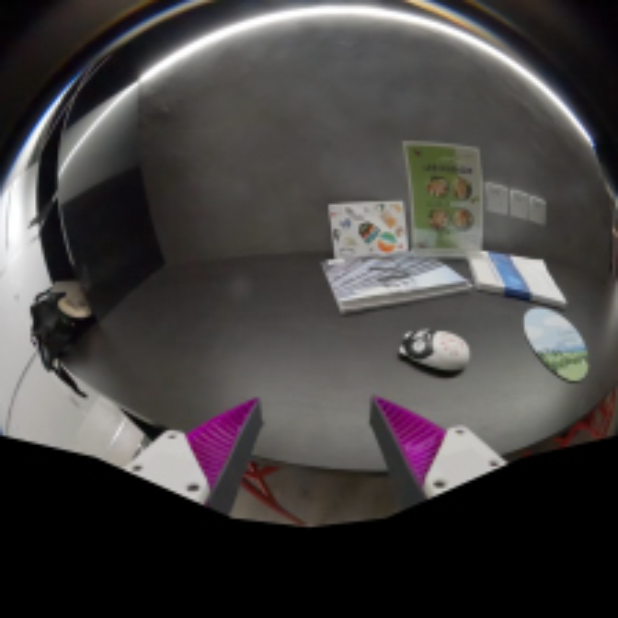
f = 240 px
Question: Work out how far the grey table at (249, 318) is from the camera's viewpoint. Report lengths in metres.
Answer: 0.466 metres

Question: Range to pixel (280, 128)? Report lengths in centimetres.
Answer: 53.3 centimetres

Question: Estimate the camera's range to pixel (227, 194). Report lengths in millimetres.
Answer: 671 millimetres

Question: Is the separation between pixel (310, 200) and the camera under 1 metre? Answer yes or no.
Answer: yes

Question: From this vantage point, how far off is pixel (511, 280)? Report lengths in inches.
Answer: 16.6 inches

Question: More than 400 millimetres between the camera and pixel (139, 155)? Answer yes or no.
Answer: yes

